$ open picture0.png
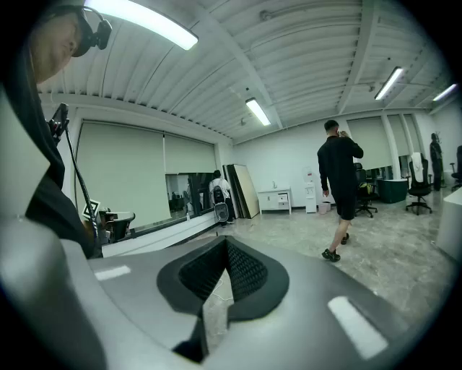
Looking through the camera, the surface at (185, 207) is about 9 feet away.
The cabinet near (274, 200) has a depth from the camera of 11 feet.
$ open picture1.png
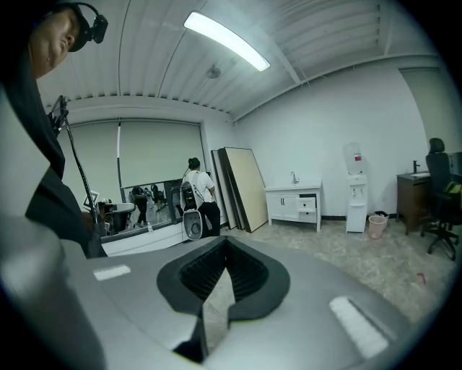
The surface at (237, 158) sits 8 feet from the camera.
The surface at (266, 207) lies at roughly 8 feet from the camera.
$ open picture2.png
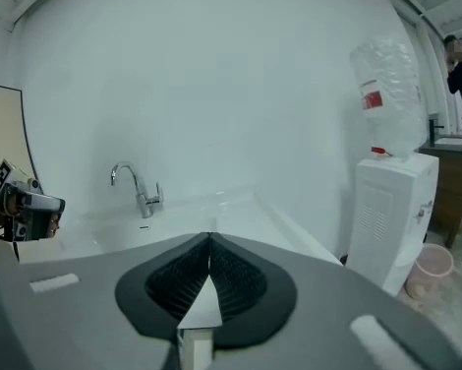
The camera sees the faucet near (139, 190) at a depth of 2 feet.
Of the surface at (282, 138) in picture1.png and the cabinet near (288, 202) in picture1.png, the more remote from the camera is the surface at (282, 138) in picture1.png.
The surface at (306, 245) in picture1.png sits 4 feet from the camera.
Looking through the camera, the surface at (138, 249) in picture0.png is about 5 feet away.
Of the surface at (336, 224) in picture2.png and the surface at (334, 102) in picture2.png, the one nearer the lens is the surface at (334, 102) in picture2.png.
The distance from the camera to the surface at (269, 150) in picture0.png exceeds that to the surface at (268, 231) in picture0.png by 5 feet.
